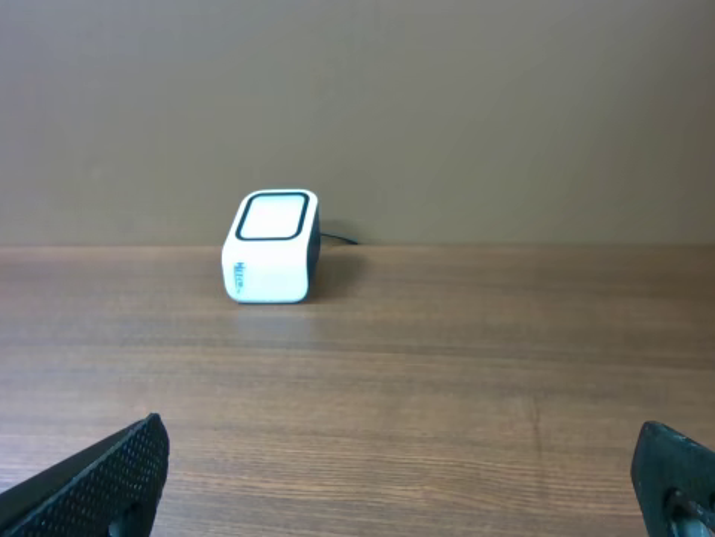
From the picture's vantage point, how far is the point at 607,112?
0.526 metres

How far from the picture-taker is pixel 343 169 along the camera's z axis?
1.995 feet

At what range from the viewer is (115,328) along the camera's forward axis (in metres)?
0.508

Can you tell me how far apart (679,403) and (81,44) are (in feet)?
2.340

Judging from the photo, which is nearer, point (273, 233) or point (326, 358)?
point (326, 358)

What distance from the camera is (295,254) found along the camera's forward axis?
50.6 centimetres

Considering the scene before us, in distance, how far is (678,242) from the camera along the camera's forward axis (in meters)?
0.579

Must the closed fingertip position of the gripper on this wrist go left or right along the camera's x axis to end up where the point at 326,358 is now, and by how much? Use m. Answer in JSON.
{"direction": "left", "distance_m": 0.034}

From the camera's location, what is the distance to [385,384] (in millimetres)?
393

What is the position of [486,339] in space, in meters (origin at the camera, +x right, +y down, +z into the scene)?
(0.119, 0.065, 0.436)

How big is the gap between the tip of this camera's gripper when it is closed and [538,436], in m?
0.273

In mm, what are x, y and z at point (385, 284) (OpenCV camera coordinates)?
(33, 18, 547)

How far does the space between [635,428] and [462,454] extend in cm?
12.6

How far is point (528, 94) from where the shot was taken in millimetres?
532

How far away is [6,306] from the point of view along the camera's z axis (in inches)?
22.51

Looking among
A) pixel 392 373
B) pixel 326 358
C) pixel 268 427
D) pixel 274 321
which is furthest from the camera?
pixel 274 321

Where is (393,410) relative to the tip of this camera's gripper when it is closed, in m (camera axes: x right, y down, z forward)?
(0.020, 0.073, 0.269)

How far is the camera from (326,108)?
0.576 m

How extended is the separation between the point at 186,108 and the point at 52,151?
0.201m

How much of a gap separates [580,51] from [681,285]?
276 millimetres

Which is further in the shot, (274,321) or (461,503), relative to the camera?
(274,321)

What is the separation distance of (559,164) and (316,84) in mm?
303

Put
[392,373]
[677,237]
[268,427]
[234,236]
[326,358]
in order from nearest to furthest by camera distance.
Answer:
[268,427]
[392,373]
[326,358]
[234,236]
[677,237]

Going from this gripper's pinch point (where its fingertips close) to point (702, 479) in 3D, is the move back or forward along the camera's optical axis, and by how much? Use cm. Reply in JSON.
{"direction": "back", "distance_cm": 2.5}

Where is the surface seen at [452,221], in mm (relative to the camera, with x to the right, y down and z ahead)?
(123, -60, 616)

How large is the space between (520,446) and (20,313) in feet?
1.744

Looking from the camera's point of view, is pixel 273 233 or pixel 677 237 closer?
pixel 273 233
